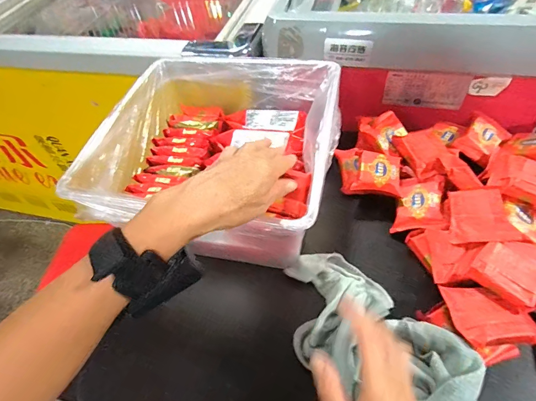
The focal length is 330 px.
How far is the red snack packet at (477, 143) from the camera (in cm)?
52.6
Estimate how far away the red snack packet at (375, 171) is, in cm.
49.0
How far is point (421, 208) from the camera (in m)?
0.450
